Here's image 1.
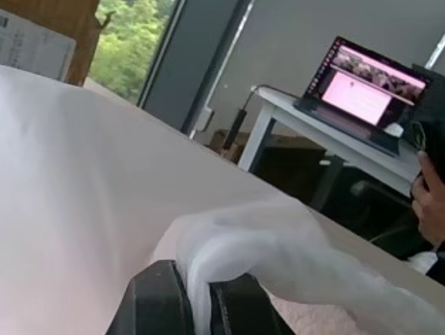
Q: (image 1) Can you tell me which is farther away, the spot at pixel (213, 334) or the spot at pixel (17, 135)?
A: spot at pixel (17, 135)
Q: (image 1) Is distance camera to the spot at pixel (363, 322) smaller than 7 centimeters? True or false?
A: false
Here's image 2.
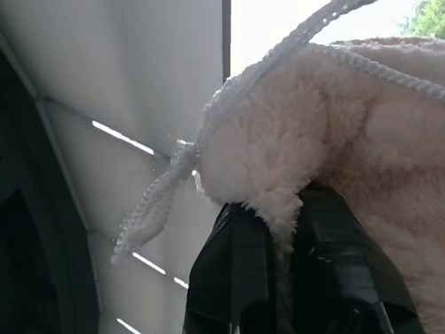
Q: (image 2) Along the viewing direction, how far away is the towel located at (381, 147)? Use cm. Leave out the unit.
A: 8.1
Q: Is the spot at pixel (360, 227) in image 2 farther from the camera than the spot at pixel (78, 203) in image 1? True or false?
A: false
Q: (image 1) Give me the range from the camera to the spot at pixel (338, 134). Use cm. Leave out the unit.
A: 137.1
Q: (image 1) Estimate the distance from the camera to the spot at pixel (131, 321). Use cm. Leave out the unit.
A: 7.0
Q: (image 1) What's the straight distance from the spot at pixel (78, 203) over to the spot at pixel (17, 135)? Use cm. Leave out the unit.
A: 2.9
